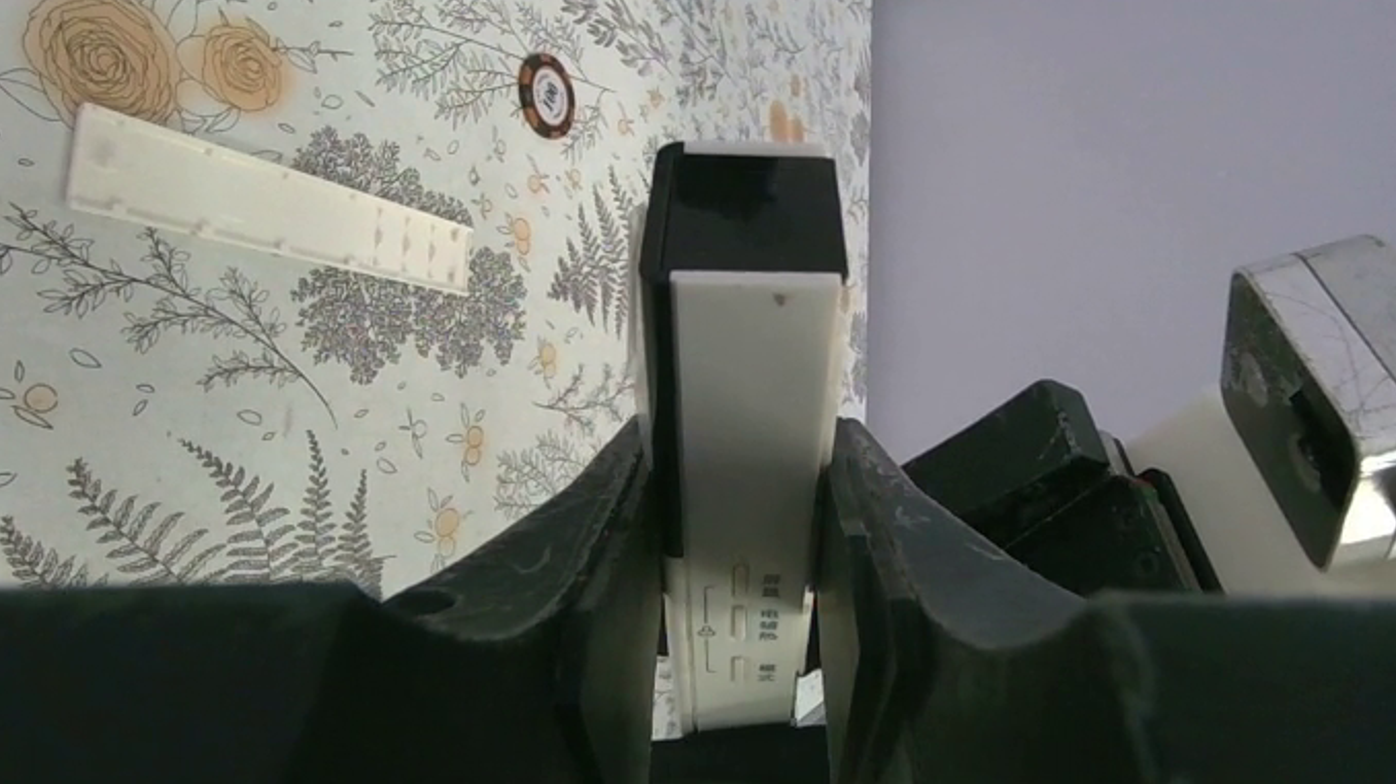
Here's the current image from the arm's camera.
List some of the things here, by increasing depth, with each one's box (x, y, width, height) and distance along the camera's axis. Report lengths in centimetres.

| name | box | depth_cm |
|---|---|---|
| white plastic strip | [667, 272, 175, 461] | 10.3 |
| white plastic strip | [66, 105, 406, 189] | 24.0 |
| round poker chip | [517, 54, 60, 86] | 41.6 |

